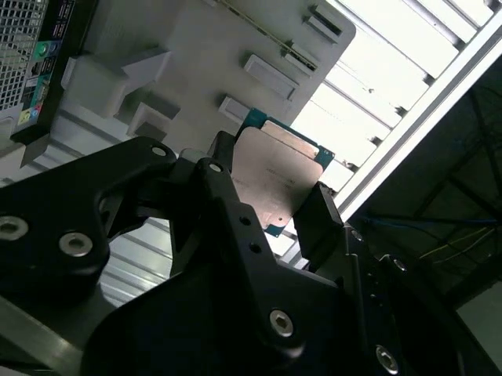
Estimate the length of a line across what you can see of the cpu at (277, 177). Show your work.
Real size: about 4.1 cm
Edges: (234, 148), (306, 197)
Size in the image = sqrt((306 - 234)^2 + (197 - 148)^2) = 87 px
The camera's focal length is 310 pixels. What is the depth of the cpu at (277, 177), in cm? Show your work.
Depth = focal length * real size / size in the image = 310 * 4.1 / 87 = 14.6 cm
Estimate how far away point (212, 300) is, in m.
0.069
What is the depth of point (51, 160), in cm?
36.1
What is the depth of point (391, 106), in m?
0.333
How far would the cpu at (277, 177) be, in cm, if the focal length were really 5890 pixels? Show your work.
Depth = focal length * real size / size in the image = 5890 * 4.1 / 87 = 277.6 cm
